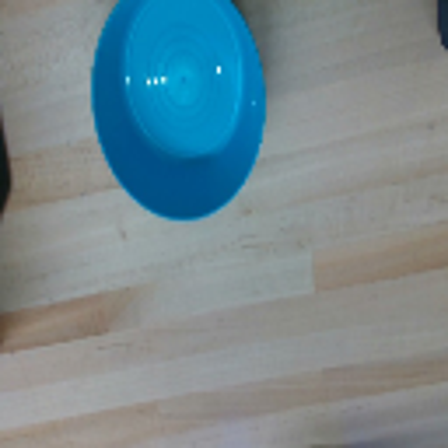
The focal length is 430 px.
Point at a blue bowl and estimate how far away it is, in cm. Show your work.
Position in the image: (176, 106)
Edges: (92, 110), (264, 110)
Apparent size = 264 - 92 = 172 px
Real size ≈ 13.7 cm
Depth = focal length * real size / apparent size = 430 * 13.7 / 172 = 34.2 cm
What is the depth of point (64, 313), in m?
0.430
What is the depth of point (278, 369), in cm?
44.2
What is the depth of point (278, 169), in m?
0.379
